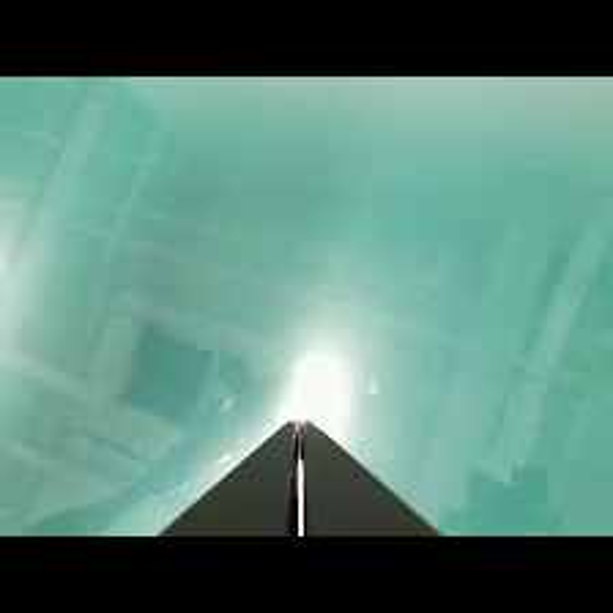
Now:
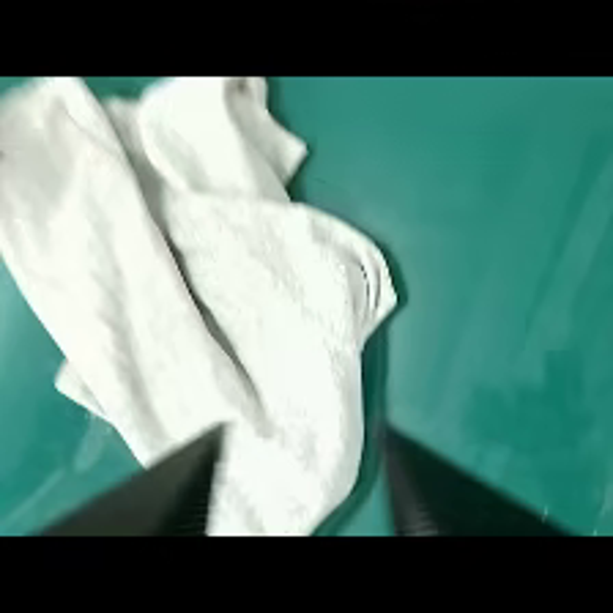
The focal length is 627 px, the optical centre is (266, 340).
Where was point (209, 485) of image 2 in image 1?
on the gripper
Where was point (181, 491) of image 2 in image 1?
on the gripper
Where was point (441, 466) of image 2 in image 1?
on the gripper
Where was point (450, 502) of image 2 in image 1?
on the gripper
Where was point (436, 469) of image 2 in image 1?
on the gripper
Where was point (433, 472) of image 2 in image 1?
on the gripper
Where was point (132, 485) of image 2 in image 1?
on the gripper
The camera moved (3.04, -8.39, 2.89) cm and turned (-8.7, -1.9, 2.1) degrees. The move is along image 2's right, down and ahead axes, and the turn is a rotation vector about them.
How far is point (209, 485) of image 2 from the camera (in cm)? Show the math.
Match in image 1: it moves with the camera, so can't triangulate
Depth by eye ≈ 15.3 cm
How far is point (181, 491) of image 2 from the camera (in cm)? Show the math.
Match in image 1: it moves with the camera, so can't triangulate
Depth by eye ≈ 12.9 cm
